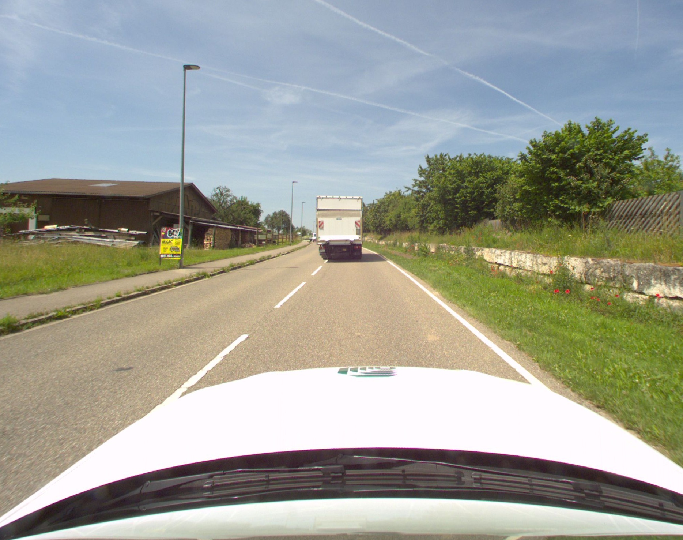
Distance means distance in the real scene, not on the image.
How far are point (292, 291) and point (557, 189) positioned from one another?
31.1 feet

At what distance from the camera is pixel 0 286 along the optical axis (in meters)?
8.87

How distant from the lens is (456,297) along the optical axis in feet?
26.3

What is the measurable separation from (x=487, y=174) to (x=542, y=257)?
1232 centimetres

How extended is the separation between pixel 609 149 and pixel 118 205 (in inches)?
1371

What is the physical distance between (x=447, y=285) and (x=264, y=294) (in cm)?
489

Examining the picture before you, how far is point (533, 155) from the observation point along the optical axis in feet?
37.9

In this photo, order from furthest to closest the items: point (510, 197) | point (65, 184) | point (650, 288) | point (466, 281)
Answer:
point (65, 184), point (510, 197), point (466, 281), point (650, 288)

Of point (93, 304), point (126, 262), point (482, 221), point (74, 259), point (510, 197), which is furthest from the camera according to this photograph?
point (482, 221)

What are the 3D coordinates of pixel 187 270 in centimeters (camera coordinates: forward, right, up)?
(1407, -584, 3)

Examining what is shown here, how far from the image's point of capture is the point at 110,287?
976 centimetres

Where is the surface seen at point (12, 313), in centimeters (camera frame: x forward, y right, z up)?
(620, -531, -66)

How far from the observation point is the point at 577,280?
26.0ft

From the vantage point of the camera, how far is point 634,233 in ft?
27.7

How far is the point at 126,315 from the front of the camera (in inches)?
279

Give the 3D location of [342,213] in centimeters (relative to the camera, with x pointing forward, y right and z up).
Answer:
(1884, 13, 301)

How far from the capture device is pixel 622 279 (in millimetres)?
6681

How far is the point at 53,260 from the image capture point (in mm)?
12295

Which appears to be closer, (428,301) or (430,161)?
(428,301)

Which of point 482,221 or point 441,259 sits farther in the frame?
point 482,221

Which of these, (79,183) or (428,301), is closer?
(428,301)

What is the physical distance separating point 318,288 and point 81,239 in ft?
57.4

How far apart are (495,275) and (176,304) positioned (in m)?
9.51
